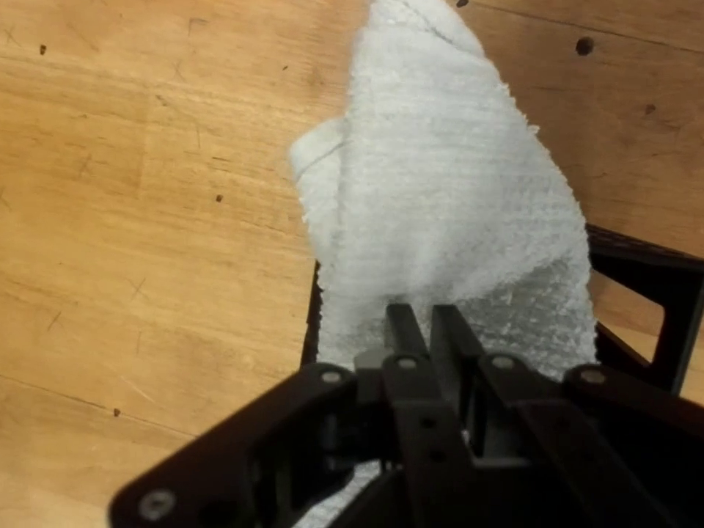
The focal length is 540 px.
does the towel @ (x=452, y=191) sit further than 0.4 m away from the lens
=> Nope
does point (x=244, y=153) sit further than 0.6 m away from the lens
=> Nope
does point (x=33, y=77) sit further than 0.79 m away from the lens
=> Nope
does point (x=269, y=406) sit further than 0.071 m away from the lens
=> Yep
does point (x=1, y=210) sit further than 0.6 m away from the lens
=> Nope
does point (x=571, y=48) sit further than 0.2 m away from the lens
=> Yep
